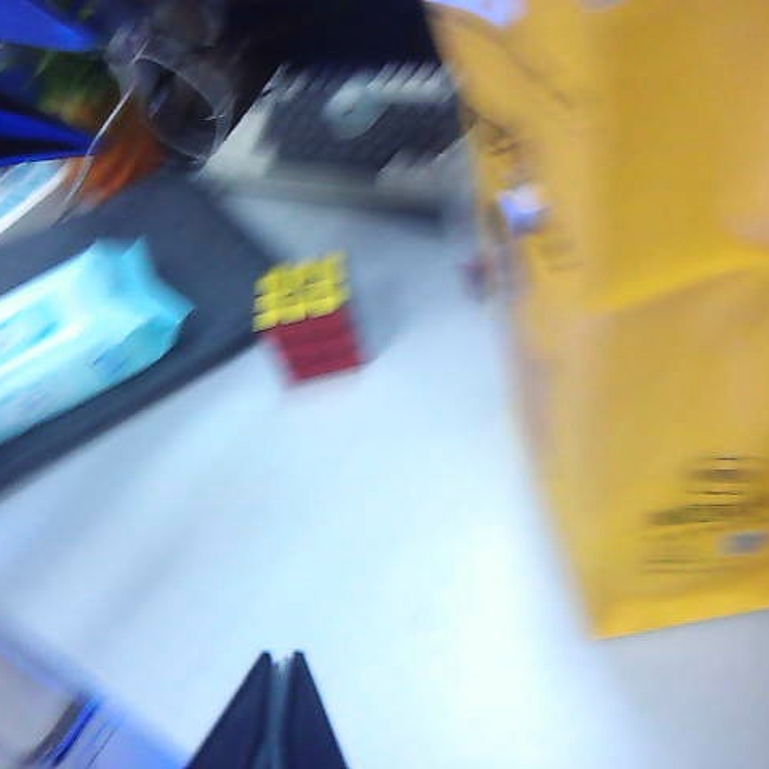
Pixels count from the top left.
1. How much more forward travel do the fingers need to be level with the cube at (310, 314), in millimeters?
356 mm or so.
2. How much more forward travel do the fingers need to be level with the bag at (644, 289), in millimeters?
117 mm or so.
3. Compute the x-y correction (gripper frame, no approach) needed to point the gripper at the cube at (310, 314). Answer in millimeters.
Move 23 mm to the left and 124 mm down.
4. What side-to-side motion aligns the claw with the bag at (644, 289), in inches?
Best guess: 3.3 in to the right.
